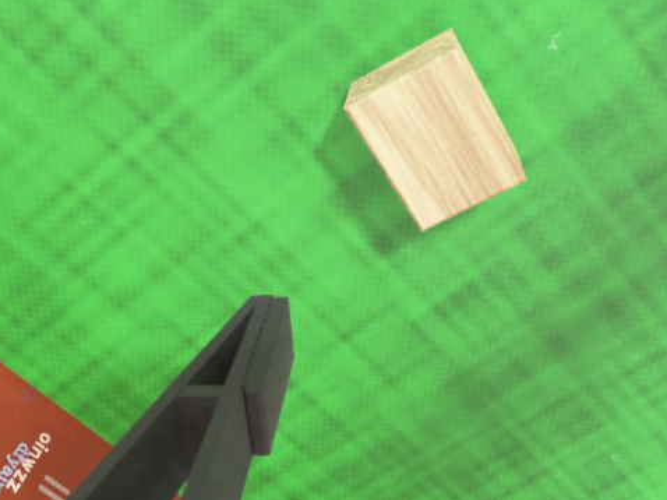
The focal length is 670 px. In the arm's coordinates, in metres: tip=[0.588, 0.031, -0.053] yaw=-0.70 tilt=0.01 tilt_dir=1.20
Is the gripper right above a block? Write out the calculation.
Block: pixel (434, 131)
Spot straight below the gripper: (469, 199)
Offset right in the picture ≈ -0.007 m
Offset up in the picture ≈ 0.014 m
Picture right, in the arm's axes = (cos(yaw), sin(yaw)) = (cos(-0.70), sin(-0.70)) = (0.765, -0.644)
Picture up, in the arm's axes = (-sin(yaw), cos(yaw)) = (0.644, 0.765)
Move = offset right · picture right + offset up · picture up = -0.007 · (0.765, -0.644) + 0.014 · (0.644, 0.765) = (0.004, 0.015) m
New position = tip + move = (0.588, 0.031) + (0.004, 0.015) = (0.592, 0.046) m
Length of the move = √(0.004² + 0.015²) = 0.016 m
Lined up (within 0.02 m)? 0.016 < 0.02, so yes
